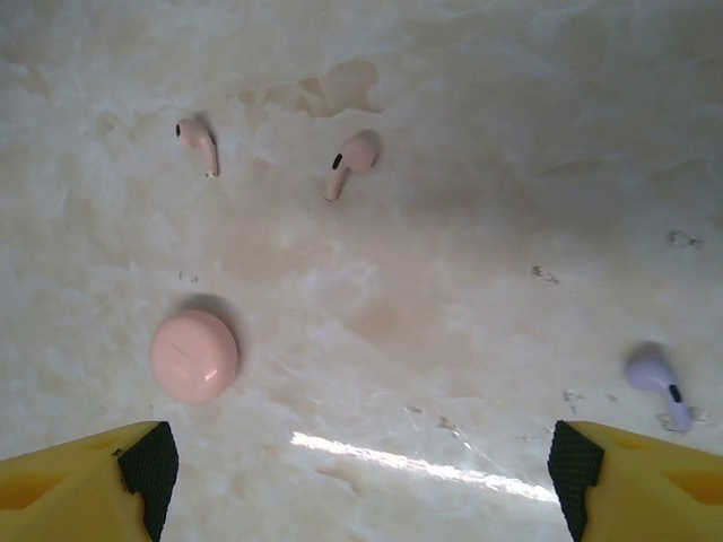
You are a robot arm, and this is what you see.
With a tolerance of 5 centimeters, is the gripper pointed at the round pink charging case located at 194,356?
No
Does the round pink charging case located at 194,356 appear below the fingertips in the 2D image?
No
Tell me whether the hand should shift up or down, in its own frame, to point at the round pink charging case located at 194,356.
Down
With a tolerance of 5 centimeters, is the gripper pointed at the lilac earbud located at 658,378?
No
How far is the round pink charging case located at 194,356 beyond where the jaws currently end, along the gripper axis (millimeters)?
116 millimeters
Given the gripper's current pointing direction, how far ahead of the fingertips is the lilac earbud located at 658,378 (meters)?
0.068 meters
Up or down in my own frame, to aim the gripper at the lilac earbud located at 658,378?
Down
